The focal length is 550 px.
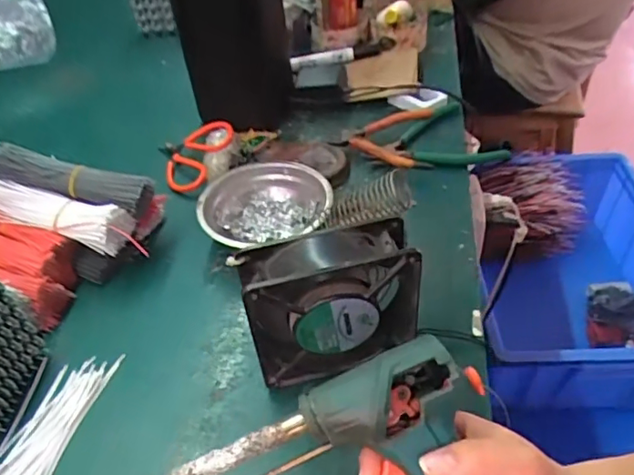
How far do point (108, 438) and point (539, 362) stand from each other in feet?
1.997

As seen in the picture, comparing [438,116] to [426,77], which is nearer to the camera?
[438,116]

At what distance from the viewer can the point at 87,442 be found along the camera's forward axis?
403mm

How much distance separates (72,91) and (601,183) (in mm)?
990

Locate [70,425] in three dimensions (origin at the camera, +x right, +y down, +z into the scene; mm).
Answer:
(-187, 143, 415)

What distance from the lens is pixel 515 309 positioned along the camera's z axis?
1119 millimetres

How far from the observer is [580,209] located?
107.8 cm

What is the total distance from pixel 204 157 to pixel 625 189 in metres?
0.849

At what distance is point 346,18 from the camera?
2.897ft

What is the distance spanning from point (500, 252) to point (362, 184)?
20.7 cm

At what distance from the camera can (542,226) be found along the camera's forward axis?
3.503 ft

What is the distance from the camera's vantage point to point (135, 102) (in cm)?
88.7

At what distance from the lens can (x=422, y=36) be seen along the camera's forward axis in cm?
74.1

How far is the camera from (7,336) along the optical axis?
1.384 feet

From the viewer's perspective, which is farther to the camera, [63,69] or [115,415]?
[63,69]

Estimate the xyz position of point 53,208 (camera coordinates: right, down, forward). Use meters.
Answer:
(-0.249, -0.027, 0.514)

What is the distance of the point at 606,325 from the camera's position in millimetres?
949

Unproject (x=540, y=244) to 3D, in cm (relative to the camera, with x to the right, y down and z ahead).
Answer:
(43.9, 1.3, 110.0)

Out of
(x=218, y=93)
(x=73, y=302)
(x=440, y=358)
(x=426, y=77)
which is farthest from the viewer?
(x=426, y=77)

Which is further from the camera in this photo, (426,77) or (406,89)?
(426,77)

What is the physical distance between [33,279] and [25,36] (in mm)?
587

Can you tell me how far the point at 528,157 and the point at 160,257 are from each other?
2.618 feet

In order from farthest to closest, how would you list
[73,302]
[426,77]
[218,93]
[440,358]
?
[426,77] → [218,93] → [73,302] → [440,358]
